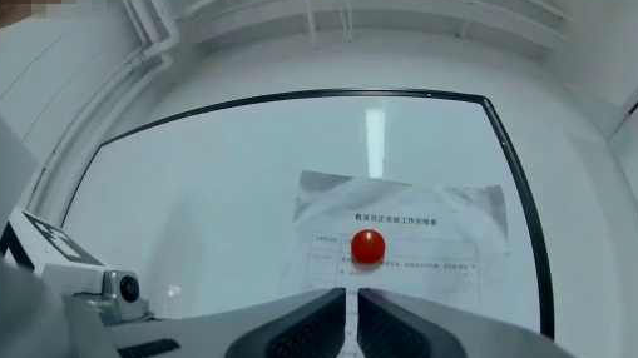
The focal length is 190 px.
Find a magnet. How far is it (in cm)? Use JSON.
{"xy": [367, 247], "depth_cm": 15.1}
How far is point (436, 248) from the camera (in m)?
0.153
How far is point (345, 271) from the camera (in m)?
0.152
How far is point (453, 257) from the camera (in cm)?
14.8
